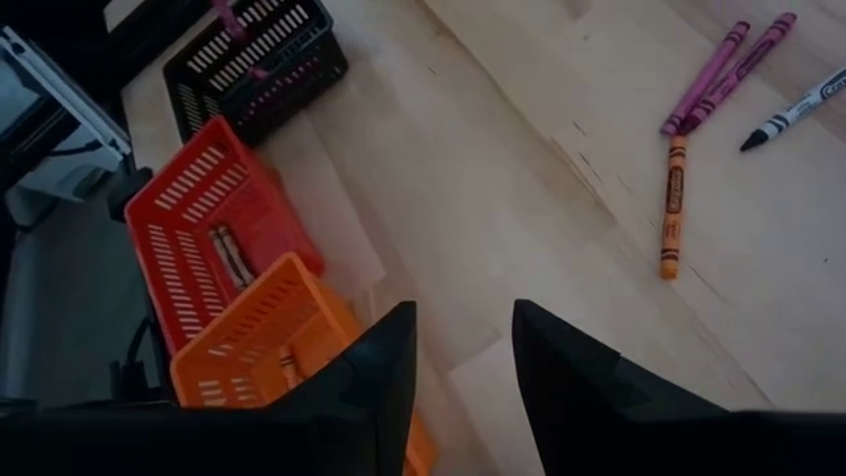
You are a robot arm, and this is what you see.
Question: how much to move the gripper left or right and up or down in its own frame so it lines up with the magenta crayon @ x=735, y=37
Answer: The gripper should go 173 mm to the right and 79 mm up.

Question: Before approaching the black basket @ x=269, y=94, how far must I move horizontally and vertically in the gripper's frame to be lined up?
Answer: The sideways and vertical offset from the gripper's axis to the black basket @ x=269, y=94 is 138 mm to the left and 44 mm up.

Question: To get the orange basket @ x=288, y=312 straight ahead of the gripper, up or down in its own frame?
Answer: To aim directly at the orange basket @ x=288, y=312, the end effector must shift, in its own frame, down.

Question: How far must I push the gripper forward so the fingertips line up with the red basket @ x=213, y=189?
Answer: Around 263 mm to go.

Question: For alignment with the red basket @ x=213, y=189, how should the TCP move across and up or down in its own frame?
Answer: The alignment correction needed for the red basket @ x=213, y=189 in the gripper's own frame is 192 mm to the left and 33 mm down.

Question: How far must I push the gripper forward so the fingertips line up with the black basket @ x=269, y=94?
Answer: Around 271 mm to go.

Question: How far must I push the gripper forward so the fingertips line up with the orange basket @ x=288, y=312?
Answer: Around 161 mm to go.

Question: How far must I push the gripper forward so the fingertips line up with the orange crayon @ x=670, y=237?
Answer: Around 124 mm to go.

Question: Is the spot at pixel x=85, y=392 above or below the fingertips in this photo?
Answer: The spot at pixel x=85, y=392 appears below the fingertips in the photo.

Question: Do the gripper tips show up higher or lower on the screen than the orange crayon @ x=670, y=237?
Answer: The gripper tips are lower in the photo.

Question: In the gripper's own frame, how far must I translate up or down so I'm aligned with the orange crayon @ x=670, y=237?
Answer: The up/down offset of the orange crayon @ x=670, y=237 from the tool axis, in the end effector's frame, is 25 mm down.

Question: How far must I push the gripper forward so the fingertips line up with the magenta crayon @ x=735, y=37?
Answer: Around 184 mm to go.

